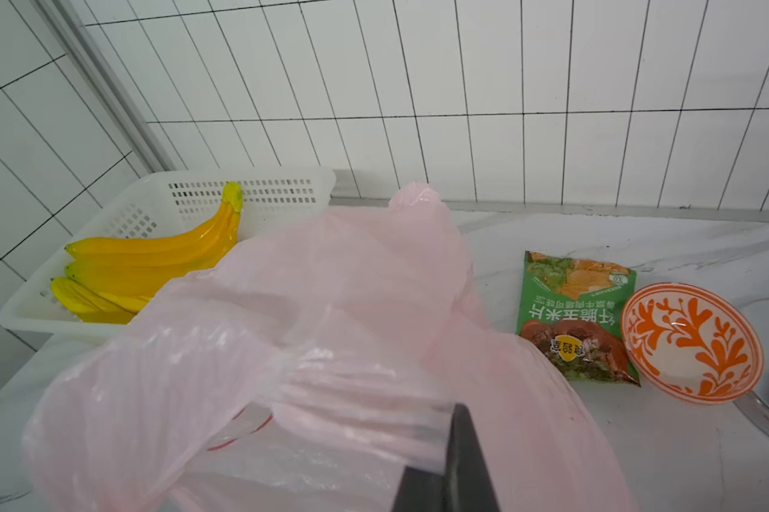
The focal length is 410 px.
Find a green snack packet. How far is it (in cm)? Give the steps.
Position in the image: (575, 293)
Endpoints: (577, 379), (586, 260)
Size in the image = sqrt((586 - 577)^2 + (379 - 260)^2) = 119 px
Real size: about 13.6 cm
Depth = focal length * real size / size in the image = 410 * 13.6 / 119 = 46.9 cm
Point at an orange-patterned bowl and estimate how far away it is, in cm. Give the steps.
Position in the image: (692, 343)
Endpoints: (661, 388), (721, 299)
Size in the image = sqrt((721 - 661)^2 + (388 - 299)^2) = 107 px
Real size: about 10.2 cm
Depth = focal length * real size / size in the image = 410 * 10.2 / 107 = 39.1 cm
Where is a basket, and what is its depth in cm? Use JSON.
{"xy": [167, 202], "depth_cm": 66.3}
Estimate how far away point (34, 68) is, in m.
0.603
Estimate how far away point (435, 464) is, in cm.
7.5
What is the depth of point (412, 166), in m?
0.654
